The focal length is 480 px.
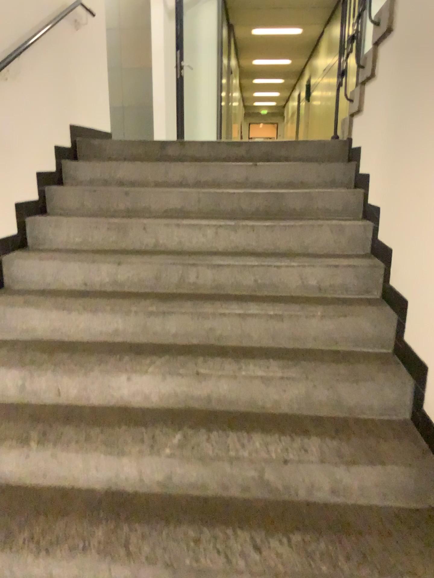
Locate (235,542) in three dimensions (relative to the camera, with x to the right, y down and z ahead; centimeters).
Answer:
(6, 79, 145)

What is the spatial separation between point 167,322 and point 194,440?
60 cm

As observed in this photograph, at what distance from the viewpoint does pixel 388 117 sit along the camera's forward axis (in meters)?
2.25

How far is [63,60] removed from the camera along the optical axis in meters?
3.17

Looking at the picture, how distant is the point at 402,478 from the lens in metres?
1.59

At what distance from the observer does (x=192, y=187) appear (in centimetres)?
299

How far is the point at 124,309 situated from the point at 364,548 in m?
1.40

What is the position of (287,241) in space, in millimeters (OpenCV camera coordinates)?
(390, -226, 2619)

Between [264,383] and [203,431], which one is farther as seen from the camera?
[264,383]

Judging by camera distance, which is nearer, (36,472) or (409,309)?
(36,472)

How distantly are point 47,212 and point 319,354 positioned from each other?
1857 mm

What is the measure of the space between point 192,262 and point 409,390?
1.25m

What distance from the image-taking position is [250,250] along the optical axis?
263 cm

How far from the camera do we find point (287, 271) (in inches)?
95.5

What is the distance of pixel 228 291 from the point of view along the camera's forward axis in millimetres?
2363

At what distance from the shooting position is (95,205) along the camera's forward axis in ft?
9.68

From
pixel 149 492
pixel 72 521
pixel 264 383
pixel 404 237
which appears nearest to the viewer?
pixel 72 521

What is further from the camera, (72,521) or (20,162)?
(20,162)

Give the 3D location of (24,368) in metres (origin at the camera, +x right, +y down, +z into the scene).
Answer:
(-0.78, 0.35, 1.95)

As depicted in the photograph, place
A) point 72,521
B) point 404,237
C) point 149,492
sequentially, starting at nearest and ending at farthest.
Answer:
point 72,521, point 149,492, point 404,237

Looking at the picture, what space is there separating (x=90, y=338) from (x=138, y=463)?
2.14 feet

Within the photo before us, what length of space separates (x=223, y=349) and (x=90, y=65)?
277 cm

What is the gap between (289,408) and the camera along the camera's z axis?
188 cm
